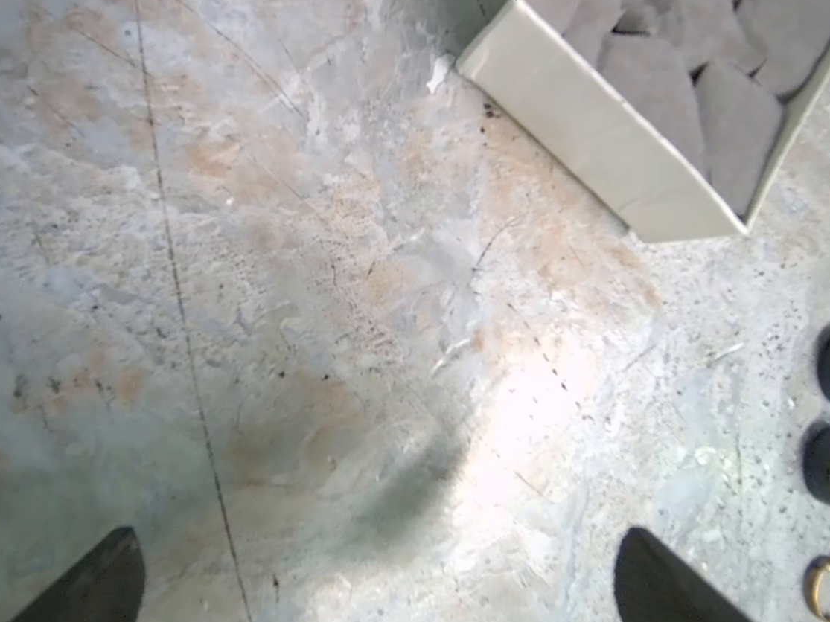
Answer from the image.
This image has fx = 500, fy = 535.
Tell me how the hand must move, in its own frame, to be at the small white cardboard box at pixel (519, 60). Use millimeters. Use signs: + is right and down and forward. 31, -75, 56
